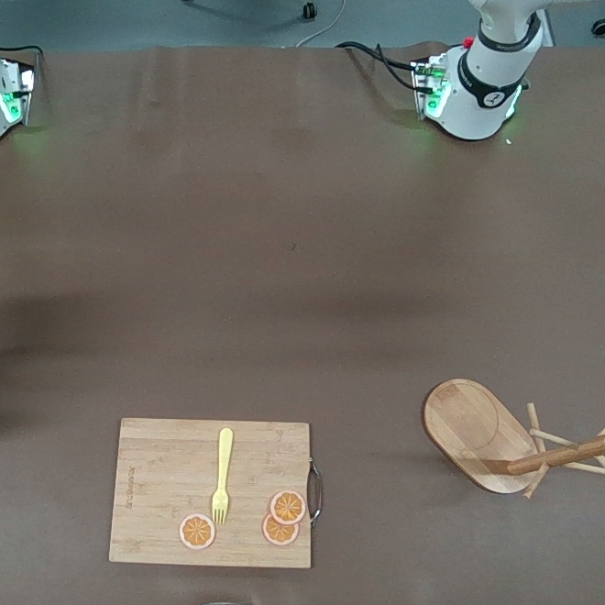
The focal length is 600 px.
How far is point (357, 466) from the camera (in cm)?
104.0
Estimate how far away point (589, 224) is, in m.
1.205
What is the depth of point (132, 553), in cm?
98.3
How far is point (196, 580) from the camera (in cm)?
98.1
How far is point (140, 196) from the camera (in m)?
1.241
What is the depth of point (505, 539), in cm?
99.5
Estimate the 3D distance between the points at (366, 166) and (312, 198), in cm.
14.1
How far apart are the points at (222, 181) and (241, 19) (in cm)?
156.5
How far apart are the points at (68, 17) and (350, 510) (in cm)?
229.0
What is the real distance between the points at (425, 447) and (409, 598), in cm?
24.5
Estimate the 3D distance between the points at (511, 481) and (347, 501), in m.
0.275
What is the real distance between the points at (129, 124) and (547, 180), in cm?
87.9
